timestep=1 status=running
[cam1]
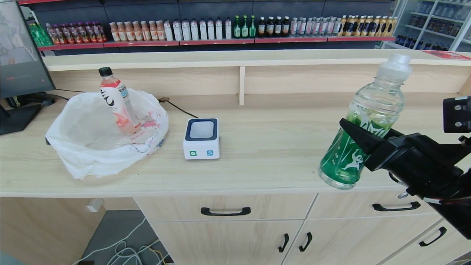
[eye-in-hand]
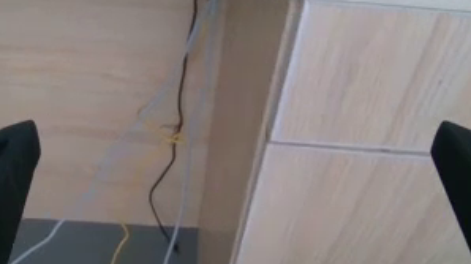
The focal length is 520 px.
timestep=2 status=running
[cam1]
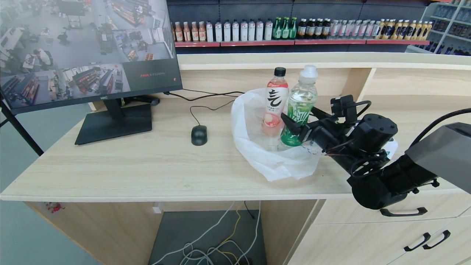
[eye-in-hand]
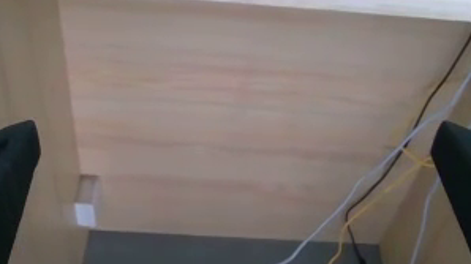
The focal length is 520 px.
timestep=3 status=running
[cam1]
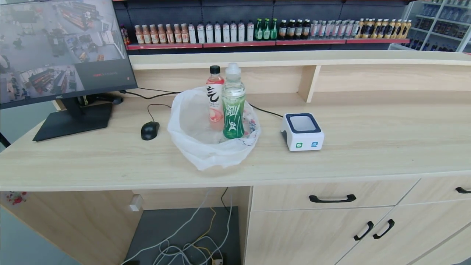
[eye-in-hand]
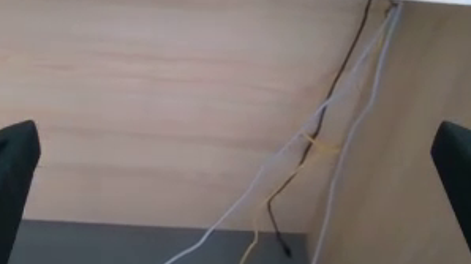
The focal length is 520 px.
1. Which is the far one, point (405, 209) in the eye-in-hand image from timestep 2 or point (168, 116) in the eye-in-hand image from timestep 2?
point (405, 209) in the eye-in-hand image from timestep 2
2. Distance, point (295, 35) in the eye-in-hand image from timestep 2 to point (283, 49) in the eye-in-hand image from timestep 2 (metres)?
0.033
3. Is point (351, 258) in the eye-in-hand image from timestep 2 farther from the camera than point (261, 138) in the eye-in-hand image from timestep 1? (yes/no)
yes
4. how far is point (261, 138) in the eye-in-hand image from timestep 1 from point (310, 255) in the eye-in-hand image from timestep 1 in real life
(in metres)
0.185
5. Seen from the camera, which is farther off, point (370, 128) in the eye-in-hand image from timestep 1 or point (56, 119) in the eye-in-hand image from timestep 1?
point (56, 119) in the eye-in-hand image from timestep 1
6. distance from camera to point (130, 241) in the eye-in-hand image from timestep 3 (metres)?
1.242
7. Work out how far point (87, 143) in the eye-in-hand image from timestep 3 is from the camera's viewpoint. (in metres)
1.095
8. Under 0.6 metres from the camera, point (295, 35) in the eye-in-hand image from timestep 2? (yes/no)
no
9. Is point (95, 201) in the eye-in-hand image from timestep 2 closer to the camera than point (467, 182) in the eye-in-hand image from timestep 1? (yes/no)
no
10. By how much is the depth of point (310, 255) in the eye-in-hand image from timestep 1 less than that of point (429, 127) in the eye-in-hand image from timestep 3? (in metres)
0.213
